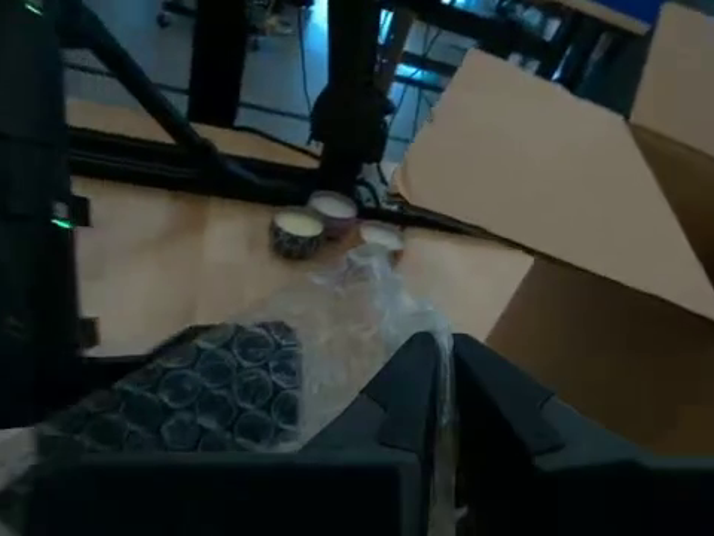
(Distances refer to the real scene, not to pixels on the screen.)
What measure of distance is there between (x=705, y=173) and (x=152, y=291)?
0.493 meters

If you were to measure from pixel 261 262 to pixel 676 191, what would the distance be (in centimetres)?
41.8

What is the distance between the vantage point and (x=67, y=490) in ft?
0.120

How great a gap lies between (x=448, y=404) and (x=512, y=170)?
0.448 feet

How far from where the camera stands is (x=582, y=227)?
0.591 ft

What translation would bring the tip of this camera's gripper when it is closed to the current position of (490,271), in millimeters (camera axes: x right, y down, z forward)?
(178, -13, 589)

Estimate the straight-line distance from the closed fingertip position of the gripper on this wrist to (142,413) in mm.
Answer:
79

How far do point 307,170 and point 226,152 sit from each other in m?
0.125

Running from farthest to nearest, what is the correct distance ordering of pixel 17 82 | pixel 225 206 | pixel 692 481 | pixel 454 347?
1. pixel 225 206
2. pixel 17 82
3. pixel 454 347
4. pixel 692 481

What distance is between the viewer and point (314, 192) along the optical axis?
2.139 ft

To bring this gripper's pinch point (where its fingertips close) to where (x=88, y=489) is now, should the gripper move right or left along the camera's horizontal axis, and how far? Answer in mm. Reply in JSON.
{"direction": "left", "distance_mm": 38}

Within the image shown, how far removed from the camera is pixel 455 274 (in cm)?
66.2

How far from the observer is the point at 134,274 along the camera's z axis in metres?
0.492

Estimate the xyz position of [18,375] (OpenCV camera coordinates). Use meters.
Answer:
(-0.091, 0.029, 0.136)

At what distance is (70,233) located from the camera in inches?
6.32

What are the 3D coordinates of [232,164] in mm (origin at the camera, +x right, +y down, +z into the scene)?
(-163, -137, 651)

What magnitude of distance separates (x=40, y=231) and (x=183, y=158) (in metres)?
0.539

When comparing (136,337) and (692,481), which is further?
(136,337)

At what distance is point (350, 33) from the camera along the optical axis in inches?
17.91

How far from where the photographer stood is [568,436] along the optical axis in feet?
0.196

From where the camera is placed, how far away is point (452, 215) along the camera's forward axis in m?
0.162

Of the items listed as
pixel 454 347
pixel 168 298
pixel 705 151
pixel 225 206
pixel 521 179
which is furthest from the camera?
pixel 225 206

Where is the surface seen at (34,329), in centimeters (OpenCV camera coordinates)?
(-9.0, 1.7, 14.1)

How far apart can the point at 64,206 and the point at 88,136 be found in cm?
55.2

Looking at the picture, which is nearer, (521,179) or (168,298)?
(521,179)

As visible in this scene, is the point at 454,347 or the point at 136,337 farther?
the point at 136,337

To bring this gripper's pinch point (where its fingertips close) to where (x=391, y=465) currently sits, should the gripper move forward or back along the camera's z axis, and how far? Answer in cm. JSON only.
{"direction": "back", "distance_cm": 7.4}
